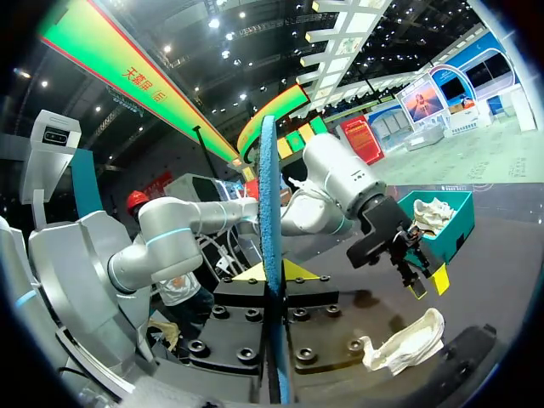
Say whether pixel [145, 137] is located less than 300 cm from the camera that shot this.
No

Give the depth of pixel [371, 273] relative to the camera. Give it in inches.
22.8 in

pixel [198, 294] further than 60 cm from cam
Yes

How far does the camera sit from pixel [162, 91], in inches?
166.1 in

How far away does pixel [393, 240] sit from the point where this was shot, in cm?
21.0 cm

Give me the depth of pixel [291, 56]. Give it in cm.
546.5 cm

